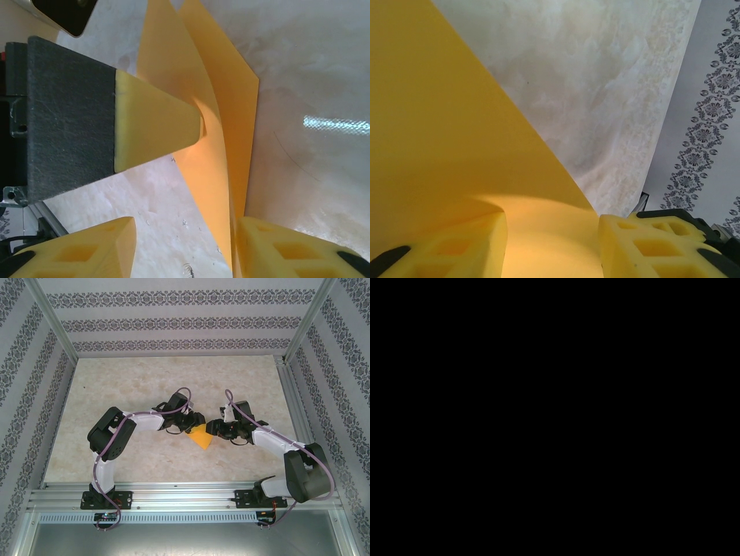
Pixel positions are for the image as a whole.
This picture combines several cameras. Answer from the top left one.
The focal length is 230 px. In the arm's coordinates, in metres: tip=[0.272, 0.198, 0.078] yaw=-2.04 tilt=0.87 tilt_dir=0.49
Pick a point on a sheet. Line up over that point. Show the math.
Sheet: pixel (228, 116)
Spot straight below the gripper: (262, 196)
Error right in the image ~ -0.021 m
Error up in the image ~ 0.052 m
Image right, in the arm's axes = (cos(yaw), sin(yaw)) = (cos(-2.04), sin(-2.04)) = (-0.452, -0.892)
Image up, in the arm's axes = (-sin(yaw), cos(yaw)) = (0.892, -0.452)
Move = error right * image right + error up * image up = -0.021 * (-0.452, -0.892) + 0.052 * (0.892, -0.452) = (0.056, -0.005) m
New position = tip + move = (0.272, 0.198) + (0.056, -0.005) = (0.328, 0.193) m
Length of the move = sqrt(0.056**2 + (-0.005)**2) = 0.056 m
Lined up to begin with (within 0.02 m)? 0.056 >= 0.02, so no
